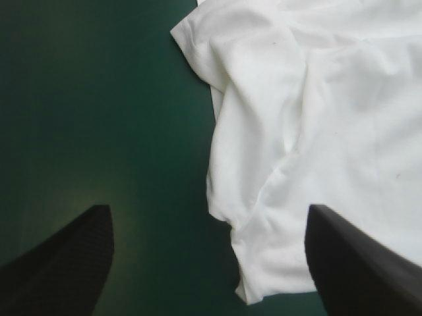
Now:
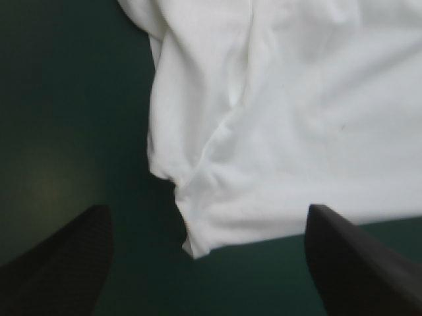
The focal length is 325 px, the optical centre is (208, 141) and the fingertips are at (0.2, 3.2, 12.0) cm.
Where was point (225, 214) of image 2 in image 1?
[278, 261]
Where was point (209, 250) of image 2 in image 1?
[262, 297]
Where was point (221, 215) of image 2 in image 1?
[275, 261]
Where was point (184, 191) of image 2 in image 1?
[240, 234]
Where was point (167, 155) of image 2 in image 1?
[225, 197]
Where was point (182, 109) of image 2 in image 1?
[240, 154]
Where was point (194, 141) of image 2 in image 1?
[250, 185]
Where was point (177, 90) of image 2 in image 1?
[236, 137]
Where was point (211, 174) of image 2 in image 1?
[265, 218]
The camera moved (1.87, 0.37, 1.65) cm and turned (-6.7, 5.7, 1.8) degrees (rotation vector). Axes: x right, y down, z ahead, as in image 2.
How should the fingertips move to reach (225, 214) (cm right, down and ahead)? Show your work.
In image 1: (278, 261)
Lens distortion: small
Corrected for the turn = (278, 261) rotated by (6.7, -5.7, -1.8) degrees = (246, 216)
Disparity in x = 246 - 225 = 21 px
Pixels from centre = 246 - 208 = 38 px
Depth = (focal length × move right - pixels from centre × move ahead) / disparity = (325 × 1.87 - 38 × 1.65) / 21 = (607.75 - 62.7) / 21 = 545.05 / 21 = 26.0 cm
Right of the camera = (x - centre x) × depth / focal length = (225 - 208) × 26.0 / 325 = 1.4 cm
Down from the camera = (y - centre y) × depth / focal length = (214 - 141) × 26.0 / 325 = 5.8 cm
From the fingertips = (right, down, depth) - fingertips = (1.4, 5.8, 26.0) - (0.2, 3.2, 12.0) = (1.2, 2.6, 14.0) cm
Between the fingers? no
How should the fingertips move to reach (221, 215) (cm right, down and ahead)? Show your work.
In image 1: (275, 261)
Lens distortion: small
Corrected for the turn = (275, 261) rotated by (6.7, -5.7, -1.8) degrees = (243, 216)
Disparity in x = 243 - 221 = 22 px
Pixels from centre = 243 - 208 = 35 px
Depth = (focal length × move right - pixels from centre × move ahead) / disparity = (325 × 1.87 - 35 × 1.65) / 22 = (607.75 - 57.75) / 22 = 550 / 22 = 25.0 cm
Right of the camera = (x - centre x) × depth / focal length = (221 - 208) × 25.0 / 325 = 1.0 cm
Down from the camera = (y - centre y) × depth / focal length = (215 - 141) × 25.0 / 325 = 5.7 cm
From the fingertips = (right, down, depth) - fingertips = (1.0, 5.7, 25.0) - (0.2, 3.2, 12.0) = (0.8, 2.5, 13.0) cm
Between the fingers? no
